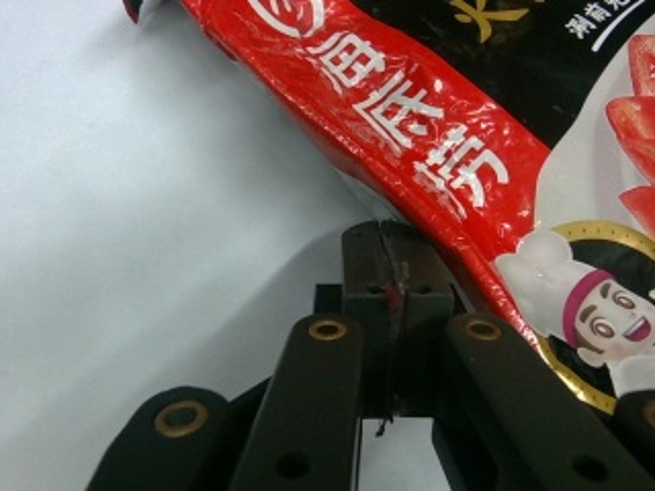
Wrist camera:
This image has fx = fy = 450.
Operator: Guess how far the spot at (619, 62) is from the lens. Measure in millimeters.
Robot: Approximately 107 millimeters.
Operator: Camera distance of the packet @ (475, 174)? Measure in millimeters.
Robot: Maybe 85 millimeters.
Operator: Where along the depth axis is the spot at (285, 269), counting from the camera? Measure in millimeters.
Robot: That's 115 millimeters.
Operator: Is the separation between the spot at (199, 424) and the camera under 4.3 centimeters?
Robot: no
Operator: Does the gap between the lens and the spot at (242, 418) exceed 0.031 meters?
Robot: yes
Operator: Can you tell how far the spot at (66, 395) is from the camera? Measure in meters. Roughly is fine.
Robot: Around 0.10 meters.
